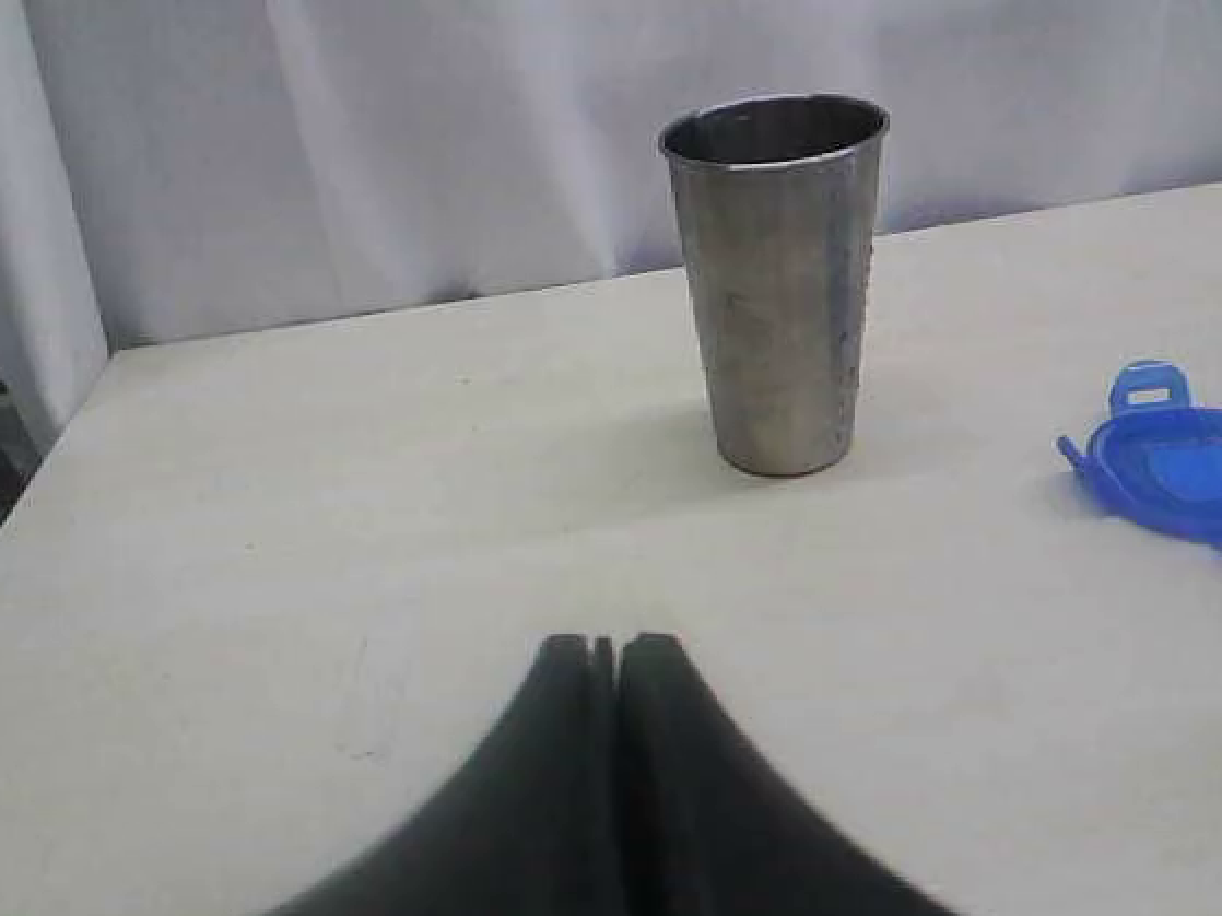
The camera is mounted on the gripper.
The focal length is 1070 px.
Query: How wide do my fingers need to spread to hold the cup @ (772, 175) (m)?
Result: About 0.071 meters
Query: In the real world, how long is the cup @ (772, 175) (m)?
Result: About 0.155 meters
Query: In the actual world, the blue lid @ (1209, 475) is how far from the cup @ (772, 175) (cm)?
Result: About 20.9 centimeters
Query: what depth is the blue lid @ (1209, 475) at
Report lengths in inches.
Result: About 16.7 inches
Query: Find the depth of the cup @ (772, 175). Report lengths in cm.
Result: About 38.1 centimeters
